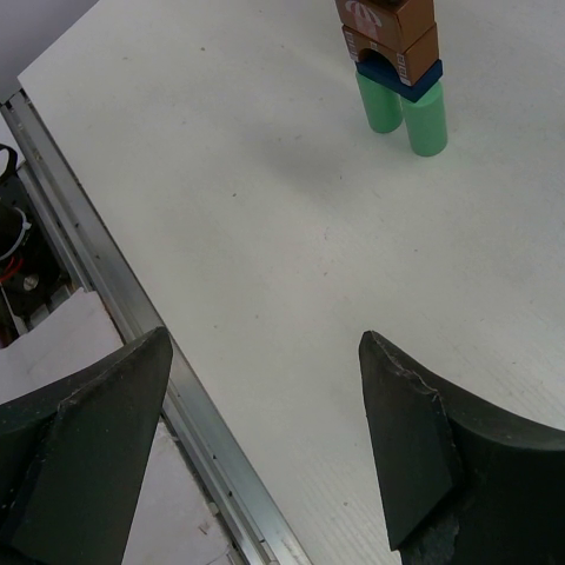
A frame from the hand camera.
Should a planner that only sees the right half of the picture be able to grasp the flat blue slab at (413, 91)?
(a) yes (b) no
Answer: (a)
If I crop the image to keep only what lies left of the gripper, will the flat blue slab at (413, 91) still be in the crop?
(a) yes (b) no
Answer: (b)
